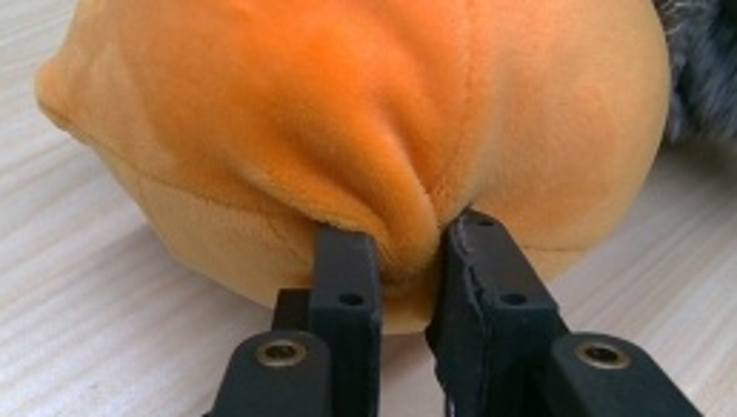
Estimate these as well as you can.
Q1. In three-dimensional space, how far apart are the orange plush toy at <361, 72> and the point at <292, 121> (centimeters)?
A1. 1.2 centimeters.

Q2. Estimate depth: the orange plush toy at <361, 72>. Measure in centimeters.
A2. 9.0 centimeters.

Q3. From the camera's point of view, is the point at <9, 261> or the point at <438, 284> farther away?
A3. The point at <9, 261>.

